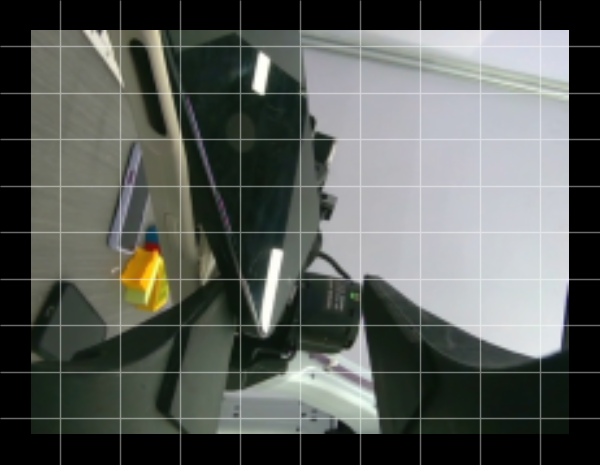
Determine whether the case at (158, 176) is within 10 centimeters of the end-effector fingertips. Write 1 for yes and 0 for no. 1
